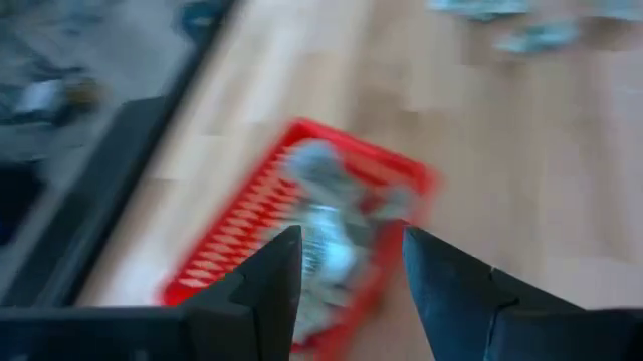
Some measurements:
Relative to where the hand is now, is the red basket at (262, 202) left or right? left
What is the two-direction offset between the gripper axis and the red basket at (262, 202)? 5.4 cm to the left, then 3.5 cm down
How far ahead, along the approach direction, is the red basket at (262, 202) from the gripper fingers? approx. 11.3 cm
